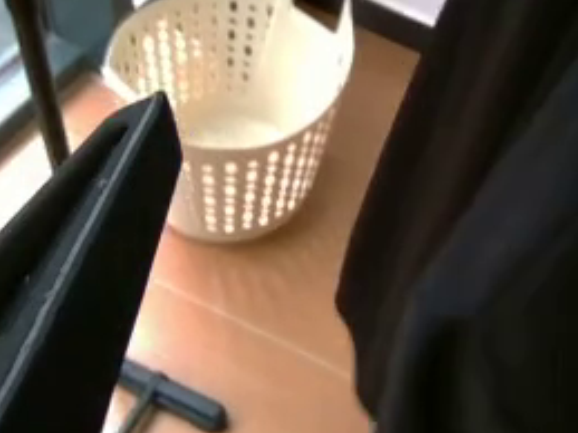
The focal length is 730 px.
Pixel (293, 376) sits 1.26 meters from the camera.
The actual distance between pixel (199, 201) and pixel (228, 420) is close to 0.36 meters.
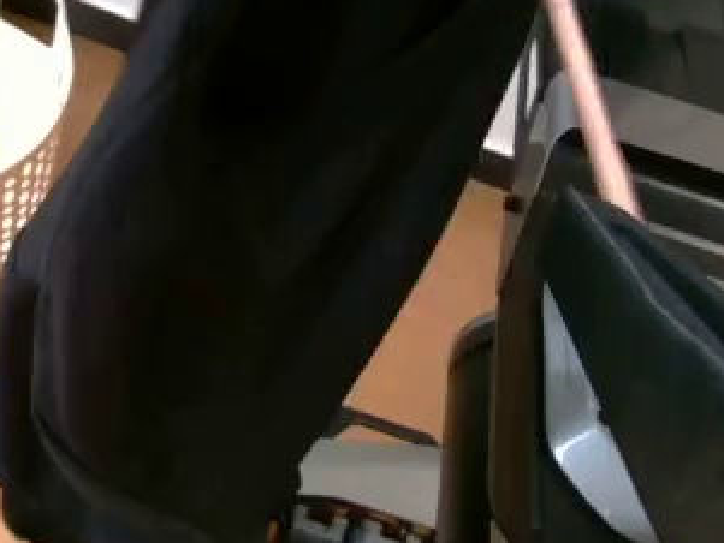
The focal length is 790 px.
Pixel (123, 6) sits 1.50 meters from the camera.
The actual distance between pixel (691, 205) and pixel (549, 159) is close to 0.08 meters.
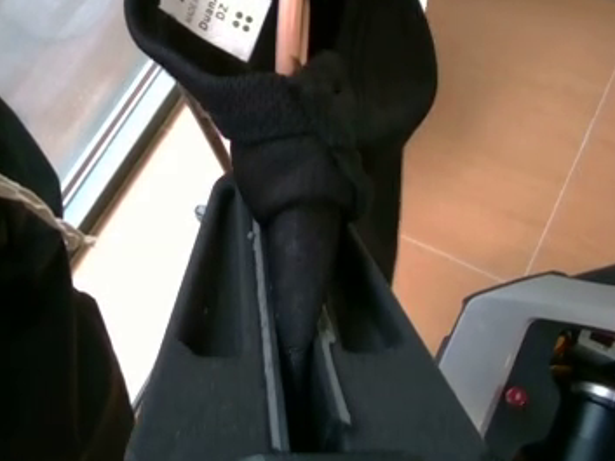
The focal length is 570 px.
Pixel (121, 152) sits 1.43 meters from the camera.
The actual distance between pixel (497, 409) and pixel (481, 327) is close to 0.13 meters.
